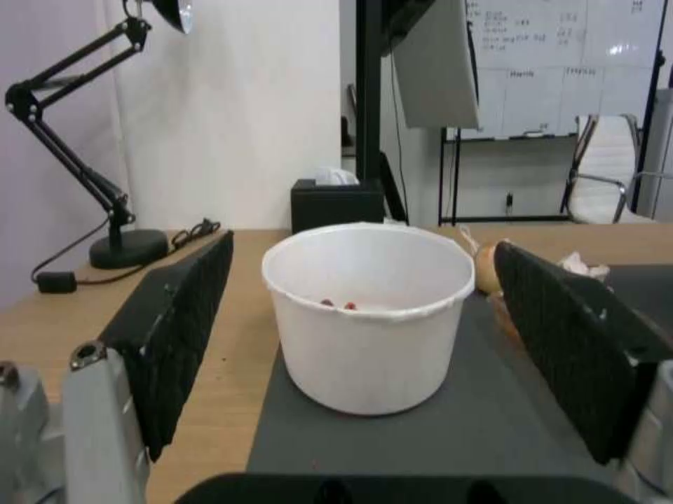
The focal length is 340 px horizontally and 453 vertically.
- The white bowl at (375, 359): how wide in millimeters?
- Roughly 172 mm
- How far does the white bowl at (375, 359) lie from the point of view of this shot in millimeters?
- Roughly 289 mm
